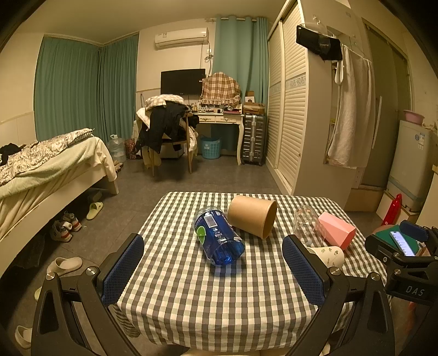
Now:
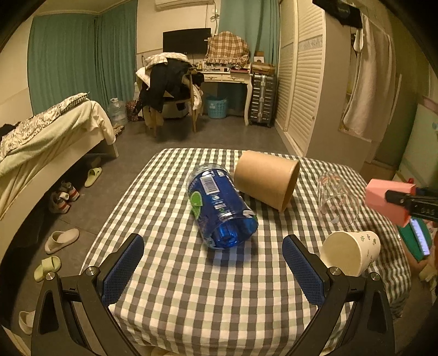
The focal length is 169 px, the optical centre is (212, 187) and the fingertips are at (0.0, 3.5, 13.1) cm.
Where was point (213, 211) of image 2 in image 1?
[213, 238]
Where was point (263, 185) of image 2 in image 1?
[249, 221]
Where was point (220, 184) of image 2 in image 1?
[218, 221]
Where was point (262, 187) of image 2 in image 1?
[248, 222]
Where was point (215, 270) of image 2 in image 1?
[216, 279]
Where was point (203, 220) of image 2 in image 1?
[207, 245]
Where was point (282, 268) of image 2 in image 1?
[265, 277]
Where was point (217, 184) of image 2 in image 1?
[216, 221]
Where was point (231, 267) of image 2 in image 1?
[227, 277]
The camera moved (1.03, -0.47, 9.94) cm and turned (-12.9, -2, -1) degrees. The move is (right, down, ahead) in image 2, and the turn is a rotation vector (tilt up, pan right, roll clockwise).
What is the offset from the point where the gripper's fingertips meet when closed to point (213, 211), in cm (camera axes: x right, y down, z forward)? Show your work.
In image 1: (213, 238)
Lens distortion: too large to triangulate
Estimated depth ≈ 18.6 cm
Right of the camera = (x - centre x) * depth / focal length = (213 - 212) * 18.6 / 169 = 0.1 cm
Down from the camera = (y - centre y) * depth / focal length = (211 - 187) * 18.6 / 169 = 2.6 cm
From the fingertips = (right, down, depth) - fingertips = (0.1, 2.6, 18.6) - (0.0, 3.5, 13.1) = (0.1, -0.9, 5.5) cm
Would the fingertips close on that exact spot? no
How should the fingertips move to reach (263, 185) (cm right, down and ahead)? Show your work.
In image 1: (249, 221)
Lens distortion: small
With the camera's turn undone = (249, 221) rotated by (12.9, 2, 1) degrees = (254, 183)
Disparity in x = 254 - 263 = -9 px, too small to triangulate
Estimated depth ≈ 23.3 cm
Right of the camera ≈ 7.2 cm
Down from the camera ≈ -0.3 cm
From the fingertips = (right, down, depth) - fingertips = (7.2, -0.3, 23.3) - (0.0, 3.5, 13.1) = (7.2, -3.8, 10.2) cm
Would the fingertips close on that exact spot? no
